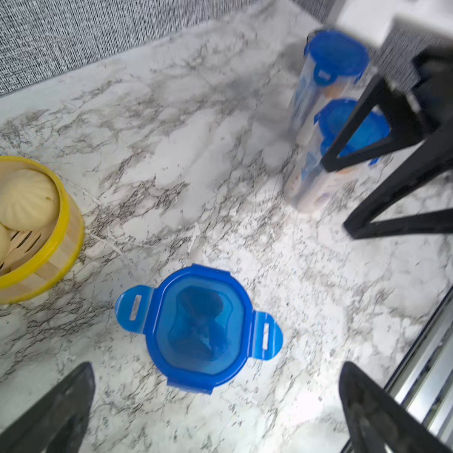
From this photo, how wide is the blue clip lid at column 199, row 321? around 8 cm
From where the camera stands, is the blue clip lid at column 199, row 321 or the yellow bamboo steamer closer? the blue clip lid
